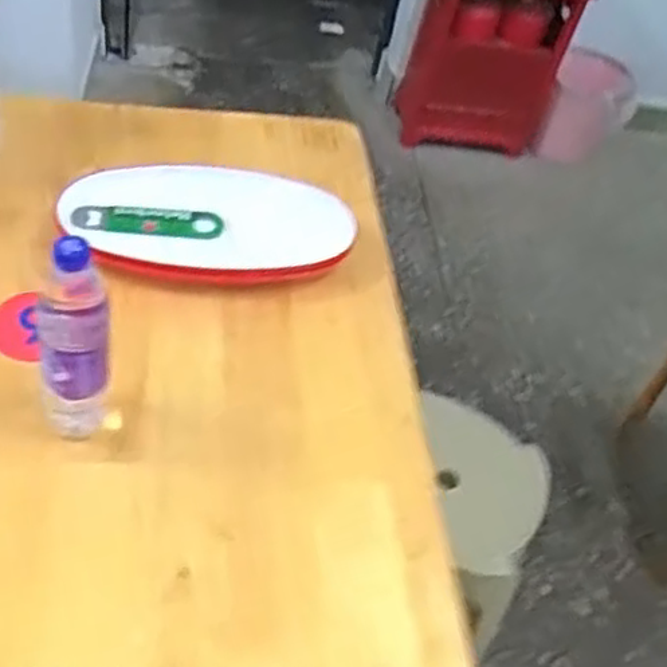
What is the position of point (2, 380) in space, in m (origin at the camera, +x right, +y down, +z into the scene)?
(-0.331, 0.047, 0.862)

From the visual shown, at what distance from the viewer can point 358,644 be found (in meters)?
0.764

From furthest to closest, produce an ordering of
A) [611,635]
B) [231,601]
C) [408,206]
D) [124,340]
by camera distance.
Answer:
[408,206] > [611,635] > [124,340] > [231,601]

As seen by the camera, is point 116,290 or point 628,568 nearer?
point 116,290

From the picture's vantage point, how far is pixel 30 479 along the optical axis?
2.617ft

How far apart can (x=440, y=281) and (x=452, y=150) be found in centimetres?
50.4

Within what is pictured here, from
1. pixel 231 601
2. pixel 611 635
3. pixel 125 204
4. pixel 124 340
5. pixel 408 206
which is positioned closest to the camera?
pixel 231 601

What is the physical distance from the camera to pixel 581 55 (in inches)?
93.01

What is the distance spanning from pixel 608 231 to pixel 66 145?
1565 millimetres

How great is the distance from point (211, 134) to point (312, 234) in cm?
28.6

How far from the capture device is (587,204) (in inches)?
93.57

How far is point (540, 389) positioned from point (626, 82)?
917 millimetres

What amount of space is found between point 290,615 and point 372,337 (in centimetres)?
32.4

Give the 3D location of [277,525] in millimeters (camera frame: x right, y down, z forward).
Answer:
(-55, 171, 837)

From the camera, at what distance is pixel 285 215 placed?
1034 mm

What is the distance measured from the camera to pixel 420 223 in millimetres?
2245

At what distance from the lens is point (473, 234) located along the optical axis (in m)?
2.283

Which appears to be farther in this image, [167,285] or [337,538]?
[167,285]

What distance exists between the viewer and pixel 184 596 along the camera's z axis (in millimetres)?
769

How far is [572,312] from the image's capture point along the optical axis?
215.5 cm

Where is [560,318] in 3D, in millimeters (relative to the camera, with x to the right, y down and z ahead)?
(510, -45, 2146)

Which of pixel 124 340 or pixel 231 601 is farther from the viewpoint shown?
pixel 124 340

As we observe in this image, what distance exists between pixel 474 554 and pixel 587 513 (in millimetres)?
686
